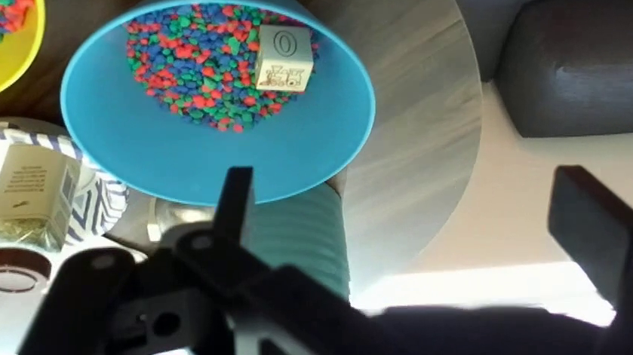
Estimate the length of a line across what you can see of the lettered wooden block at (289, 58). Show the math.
Actual size: about 3.3 cm
Endpoints: (257, 56), (313, 60)
Apparent size = sqrt((313 - 257)^2 + (60 - 56)^2) = 56 px
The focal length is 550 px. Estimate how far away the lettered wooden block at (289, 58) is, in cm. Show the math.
Depth = focal length * actual size / apparent size = 550 * 3.3 / 56 = 32.4 cm
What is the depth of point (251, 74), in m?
0.355
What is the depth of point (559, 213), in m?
0.156
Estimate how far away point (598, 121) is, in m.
1.216
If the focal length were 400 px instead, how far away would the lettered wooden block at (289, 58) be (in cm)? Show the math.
Depth = focal length * actual size / apparent size = 400 * 3.3 / 56 = 23.6 cm
